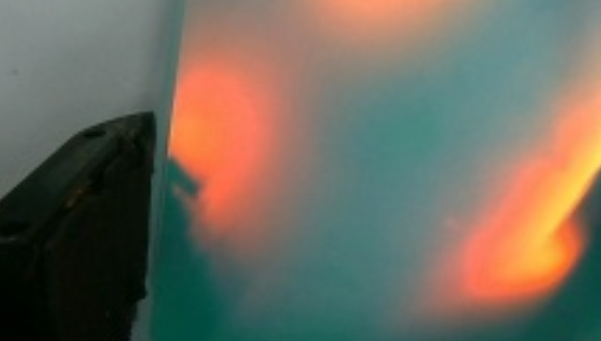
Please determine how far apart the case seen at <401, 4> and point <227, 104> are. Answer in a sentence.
The vector from the case seen at <401, 4> to point <227, 104> has a length of 3.1 cm.

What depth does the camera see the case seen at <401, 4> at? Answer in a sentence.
The case seen at <401, 4> has a depth from the camera of 9.1 cm.

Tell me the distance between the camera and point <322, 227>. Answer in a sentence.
The photo places point <322, 227> at a depth of 8.9 cm.

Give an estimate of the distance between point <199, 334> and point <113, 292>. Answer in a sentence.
The vector from point <199, 334> to point <113, 292> has a length of 1.5 cm.

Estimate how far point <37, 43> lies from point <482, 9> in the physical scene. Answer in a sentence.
Between point <482, 9> and point <37, 43>, the distance is 7.6 cm.

